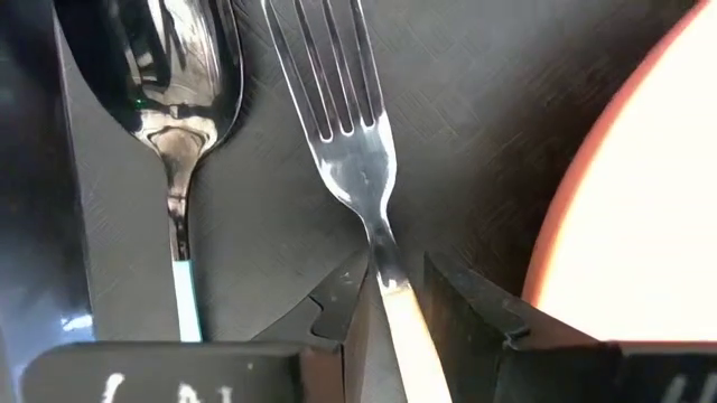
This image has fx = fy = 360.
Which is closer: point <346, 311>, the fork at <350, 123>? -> Point <346, 311>.
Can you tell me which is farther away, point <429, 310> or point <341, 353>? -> Point <429, 310>.
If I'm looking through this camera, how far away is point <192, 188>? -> Around 10.7 centimeters.
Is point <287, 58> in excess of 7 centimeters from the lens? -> Yes.
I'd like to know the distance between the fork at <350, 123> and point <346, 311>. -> Around 5.8 centimeters.
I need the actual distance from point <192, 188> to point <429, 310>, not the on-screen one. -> Around 7.7 centimeters.
